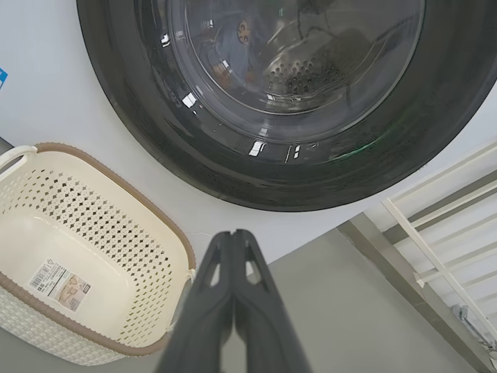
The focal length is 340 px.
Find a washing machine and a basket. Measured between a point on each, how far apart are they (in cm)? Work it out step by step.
Washing machine: pixel (343, 102), depth ~ 42.8 cm
Basket: pixel (72, 258), depth ~ 51.0 cm
Gap across the image ~ 44.5 cm
Depth gap = 51.0 - 42.8 = 8.2 cm
Straight-line distance = sqrt(gap across the image**2 + depth gap**2) = sqrt(44.5**2 + 8.2**2) = 45.2 cm
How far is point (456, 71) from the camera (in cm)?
35.1
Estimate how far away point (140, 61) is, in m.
0.39
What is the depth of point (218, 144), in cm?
44.3
